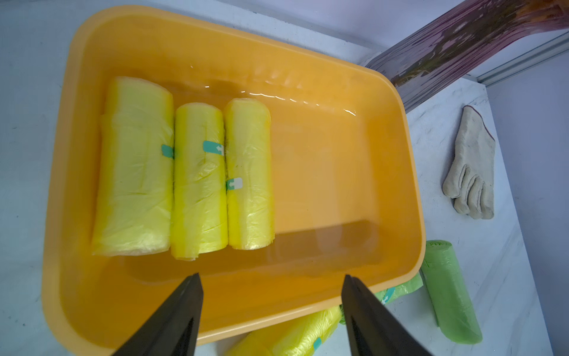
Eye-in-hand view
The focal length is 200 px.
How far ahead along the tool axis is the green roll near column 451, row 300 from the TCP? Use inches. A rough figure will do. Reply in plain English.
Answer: The approach depth from the fingertips to the green roll near column 451, row 300 is about 5 in.
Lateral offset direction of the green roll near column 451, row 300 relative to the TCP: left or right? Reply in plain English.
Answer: To bring the tool in line with the green roll near column 451, row 300, nudge it right.
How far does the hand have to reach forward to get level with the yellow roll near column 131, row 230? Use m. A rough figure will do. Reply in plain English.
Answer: The remaining forward travel before the fingers are even with the yellow roll near column 131, row 230 is 0.05 m.
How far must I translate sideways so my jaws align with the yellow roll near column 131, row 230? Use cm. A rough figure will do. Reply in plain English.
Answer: The side-to-side move that centers the gripper on the yellow roll near column 131, row 230 is 11 cm left.
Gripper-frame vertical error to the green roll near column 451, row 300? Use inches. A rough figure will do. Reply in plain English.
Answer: The up/down move of the end effector in its own frame that lines it up with the green roll near column 451, row 300 is 8 in down.
